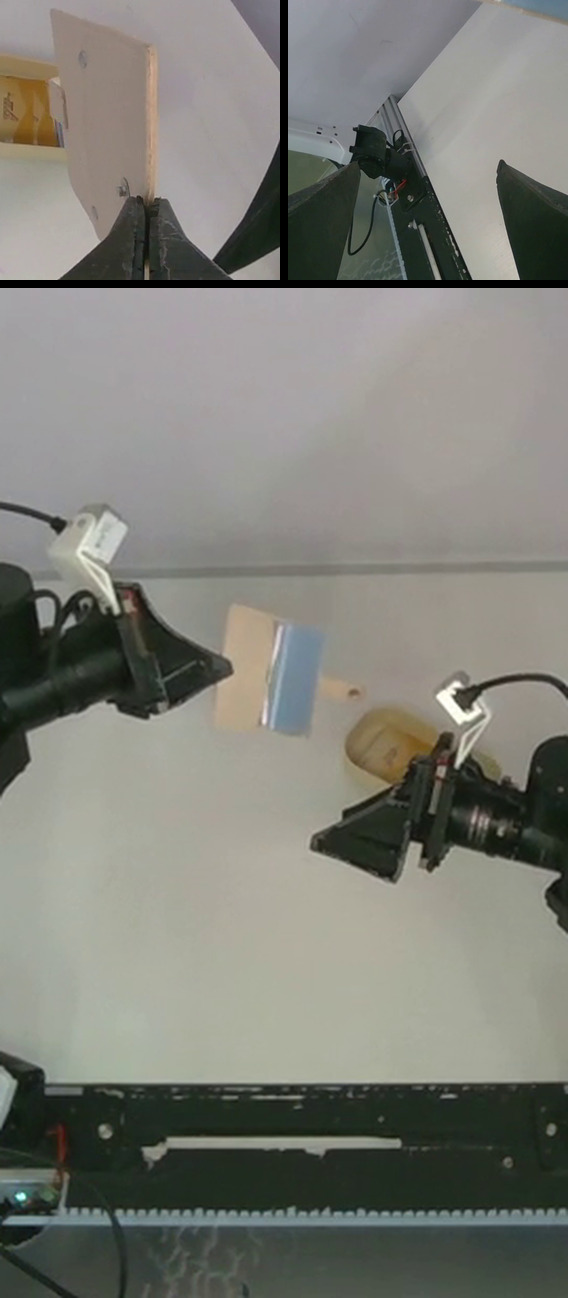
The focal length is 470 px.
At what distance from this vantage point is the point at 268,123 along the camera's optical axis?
74.7cm

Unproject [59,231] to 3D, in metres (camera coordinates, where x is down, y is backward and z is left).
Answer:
(0.096, -0.501, 0.084)

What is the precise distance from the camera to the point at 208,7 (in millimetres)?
774

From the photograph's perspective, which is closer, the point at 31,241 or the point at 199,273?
the point at 199,273

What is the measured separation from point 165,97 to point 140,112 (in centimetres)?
52.1

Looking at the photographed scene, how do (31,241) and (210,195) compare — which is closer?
(31,241)

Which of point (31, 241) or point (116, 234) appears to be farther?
point (31, 241)

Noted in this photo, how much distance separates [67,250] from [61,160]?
0.097 metres

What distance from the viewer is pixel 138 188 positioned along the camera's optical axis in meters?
0.145

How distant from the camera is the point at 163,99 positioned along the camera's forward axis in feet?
2.128

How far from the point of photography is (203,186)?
627 millimetres

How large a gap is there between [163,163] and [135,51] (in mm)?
479

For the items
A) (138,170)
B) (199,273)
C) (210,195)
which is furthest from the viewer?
(210,195)

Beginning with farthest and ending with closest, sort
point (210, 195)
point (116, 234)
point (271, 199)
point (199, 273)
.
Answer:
point (210, 195)
point (271, 199)
point (116, 234)
point (199, 273)

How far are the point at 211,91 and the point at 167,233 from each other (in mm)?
610

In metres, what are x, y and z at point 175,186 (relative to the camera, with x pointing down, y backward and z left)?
(0.060, -0.604, -0.046)

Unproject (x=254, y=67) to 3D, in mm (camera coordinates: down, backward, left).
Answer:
(-119, -780, -189)

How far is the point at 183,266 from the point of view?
90mm

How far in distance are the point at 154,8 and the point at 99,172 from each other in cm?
56.7

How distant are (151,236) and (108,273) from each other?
1.02 inches

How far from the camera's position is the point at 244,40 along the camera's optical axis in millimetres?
792

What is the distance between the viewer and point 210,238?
1.975ft

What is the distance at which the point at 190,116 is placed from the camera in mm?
662
